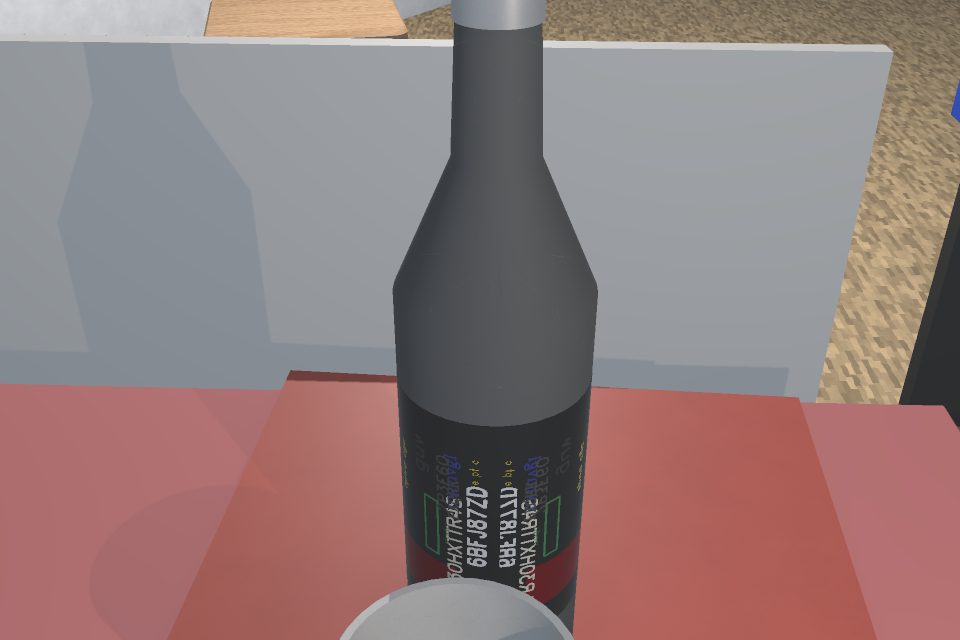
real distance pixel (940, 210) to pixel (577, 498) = 233.9 cm
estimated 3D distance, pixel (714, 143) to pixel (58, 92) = 52.7 cm
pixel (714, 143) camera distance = 78.0 cm
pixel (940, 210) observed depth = 242.2 cm
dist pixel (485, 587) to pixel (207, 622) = 18.7 cm
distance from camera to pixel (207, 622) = 46.2 cm
